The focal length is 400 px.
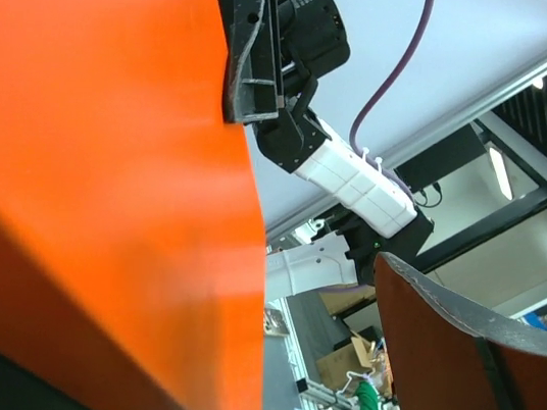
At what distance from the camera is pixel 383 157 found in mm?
856

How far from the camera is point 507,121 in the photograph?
387.6 centimetres

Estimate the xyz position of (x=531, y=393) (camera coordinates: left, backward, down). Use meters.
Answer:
(-0.036, -0.055, 0.027)

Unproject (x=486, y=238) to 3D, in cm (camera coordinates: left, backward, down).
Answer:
(-196.2, -363.2, 30.7)

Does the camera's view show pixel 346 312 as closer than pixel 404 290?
No

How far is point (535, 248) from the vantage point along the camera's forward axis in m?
3.449

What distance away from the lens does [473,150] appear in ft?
3.120

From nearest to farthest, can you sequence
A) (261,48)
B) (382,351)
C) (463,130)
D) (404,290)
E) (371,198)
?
(404,290) < (261,48) < (371,198) < (463,130) < (382,351)

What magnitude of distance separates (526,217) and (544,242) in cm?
28.1

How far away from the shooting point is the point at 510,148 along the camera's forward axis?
3769 mm

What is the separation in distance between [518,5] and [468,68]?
12.8 cm

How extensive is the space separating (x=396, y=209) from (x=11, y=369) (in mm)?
467

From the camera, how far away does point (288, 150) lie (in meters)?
0.382

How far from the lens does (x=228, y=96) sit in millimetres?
200

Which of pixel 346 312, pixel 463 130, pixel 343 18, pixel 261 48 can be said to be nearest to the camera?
pixel 261 48

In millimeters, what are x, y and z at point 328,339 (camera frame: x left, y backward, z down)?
(-480, -3478, 1180)

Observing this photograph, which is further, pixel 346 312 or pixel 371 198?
pixel 346 312

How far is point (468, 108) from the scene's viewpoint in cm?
80.7

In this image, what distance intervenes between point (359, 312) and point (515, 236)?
5.239 ft

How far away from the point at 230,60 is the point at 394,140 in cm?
70.1

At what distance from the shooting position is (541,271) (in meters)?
3.304

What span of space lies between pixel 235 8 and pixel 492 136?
4.292 m

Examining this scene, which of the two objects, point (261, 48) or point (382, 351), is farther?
point (382, 351)
